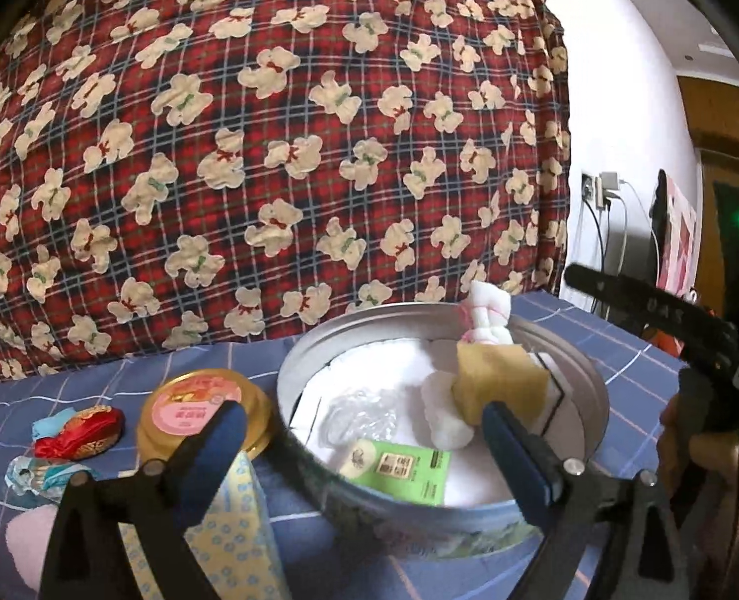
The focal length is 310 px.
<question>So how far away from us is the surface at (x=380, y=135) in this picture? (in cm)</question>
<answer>38.4 centimeters.</answer>
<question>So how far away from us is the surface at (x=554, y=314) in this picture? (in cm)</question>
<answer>48.5 centimeters.</answer>
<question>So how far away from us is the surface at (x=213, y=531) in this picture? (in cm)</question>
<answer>9.5 centimeters.</answer>
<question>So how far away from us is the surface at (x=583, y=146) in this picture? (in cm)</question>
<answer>58.2 centimeters.</answer>
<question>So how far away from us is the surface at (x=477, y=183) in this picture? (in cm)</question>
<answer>47.1 centimeters.</answer>
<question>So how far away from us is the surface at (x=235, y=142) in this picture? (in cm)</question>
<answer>30.4 centimeters.</answer>
